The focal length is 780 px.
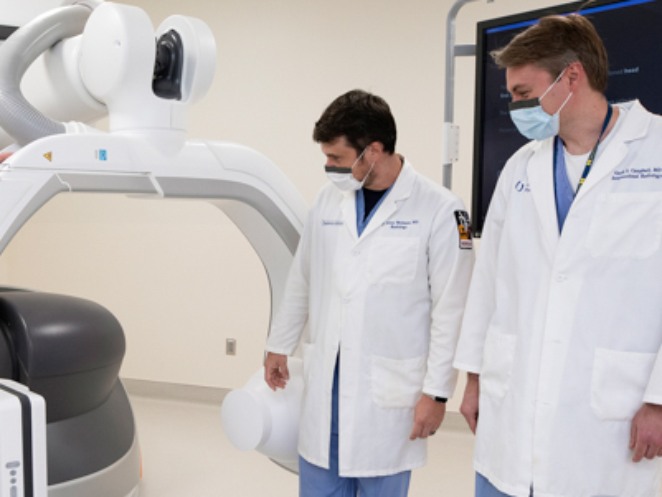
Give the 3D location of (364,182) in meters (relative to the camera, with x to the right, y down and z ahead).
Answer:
(0.08, -0.17, 2.17)

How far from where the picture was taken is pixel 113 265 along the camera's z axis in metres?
4.87

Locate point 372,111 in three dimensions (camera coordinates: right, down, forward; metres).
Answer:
(0.10, -0.34, 2.09)

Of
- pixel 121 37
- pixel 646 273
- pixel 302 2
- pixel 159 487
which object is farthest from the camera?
pixel 302 2

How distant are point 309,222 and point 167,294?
2.66 meters

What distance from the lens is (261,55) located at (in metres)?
4.62

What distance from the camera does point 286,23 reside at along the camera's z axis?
15.0ft

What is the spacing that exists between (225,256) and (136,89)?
2.62 m

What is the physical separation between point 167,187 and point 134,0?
313 cm

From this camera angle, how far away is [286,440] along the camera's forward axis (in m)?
2.35

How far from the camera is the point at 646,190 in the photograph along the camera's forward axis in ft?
5.27

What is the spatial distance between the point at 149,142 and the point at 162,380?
2.95m

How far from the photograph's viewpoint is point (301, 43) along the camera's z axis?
4.54 m

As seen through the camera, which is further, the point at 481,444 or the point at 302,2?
the point at 302,2

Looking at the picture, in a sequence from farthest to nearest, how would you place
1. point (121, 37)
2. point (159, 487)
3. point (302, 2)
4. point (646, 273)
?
point (302, 2) > point (159, 487) > point (121, 37) > point (646, 273)

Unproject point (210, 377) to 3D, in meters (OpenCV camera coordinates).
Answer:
(-0.74, 0.79, 4.69)

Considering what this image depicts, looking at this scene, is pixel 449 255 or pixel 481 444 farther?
pixel 449 255

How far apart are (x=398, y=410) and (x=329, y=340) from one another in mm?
262

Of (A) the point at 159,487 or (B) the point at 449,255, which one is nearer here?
(B) the point at 449,255

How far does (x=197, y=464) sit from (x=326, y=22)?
2.50m

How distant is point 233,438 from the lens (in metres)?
2.37

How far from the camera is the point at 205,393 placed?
4.70 metres

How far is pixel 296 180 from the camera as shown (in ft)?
15.0
